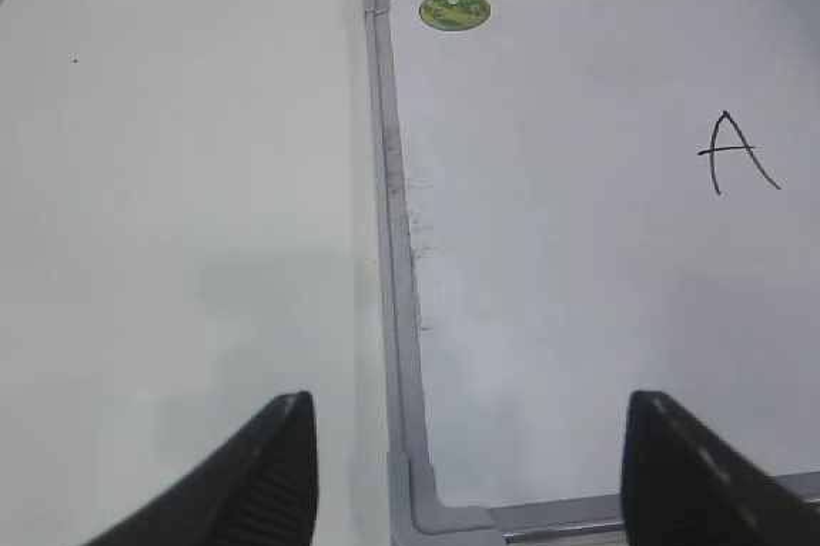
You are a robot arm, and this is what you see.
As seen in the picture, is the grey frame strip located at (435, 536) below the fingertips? Yes.
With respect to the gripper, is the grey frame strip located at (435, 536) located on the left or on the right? Left!
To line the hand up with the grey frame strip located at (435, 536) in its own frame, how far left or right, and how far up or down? The sideways and vertical offset from the gripper's axis to the grey frame strip located at (435, 536) is 0.5 in left and 5.3 in down.
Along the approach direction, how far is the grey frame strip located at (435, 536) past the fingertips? The grey frame strip located at (435, 536) is 4.9 in ahead.
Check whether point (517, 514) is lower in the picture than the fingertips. Yes.
